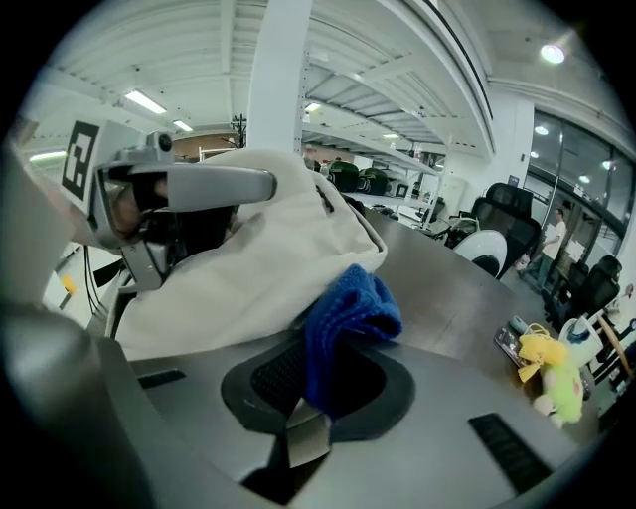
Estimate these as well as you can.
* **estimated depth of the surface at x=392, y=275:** 246 millimetres
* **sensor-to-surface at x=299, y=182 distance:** 175 millimetres
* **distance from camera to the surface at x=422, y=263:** 291 millimetres
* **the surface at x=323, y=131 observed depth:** 724 millimetres
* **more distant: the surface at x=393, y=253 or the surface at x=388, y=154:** the surface at x=388, y=154
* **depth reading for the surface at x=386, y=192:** 1435 millimetres
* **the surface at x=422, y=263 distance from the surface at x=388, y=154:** 1282 millimetres
